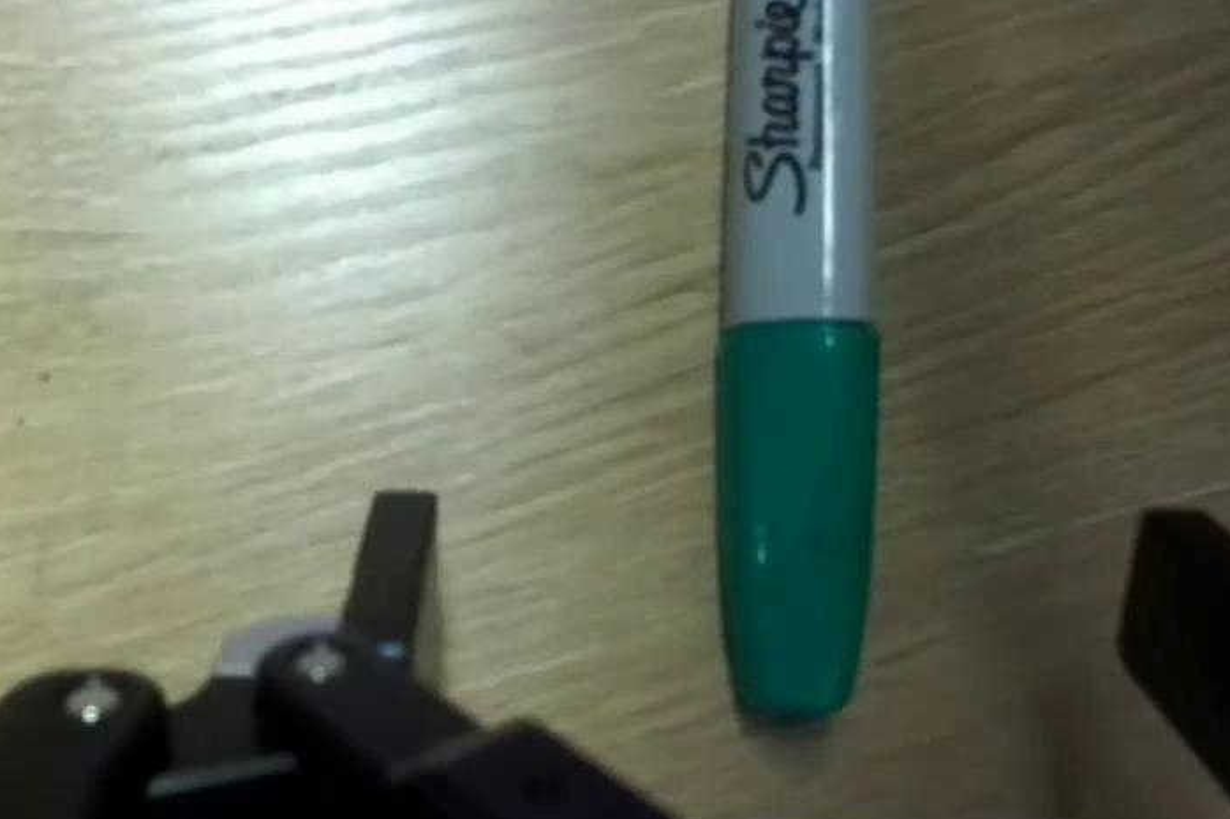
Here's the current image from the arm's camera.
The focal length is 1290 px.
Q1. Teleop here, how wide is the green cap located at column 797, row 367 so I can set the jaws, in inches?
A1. I'd put it at 0.8 inches.

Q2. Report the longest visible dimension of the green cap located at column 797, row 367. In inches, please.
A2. It measures roughly 2.1 inches.

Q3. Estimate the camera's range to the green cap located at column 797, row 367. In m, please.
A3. 0.170 meters, roughly.

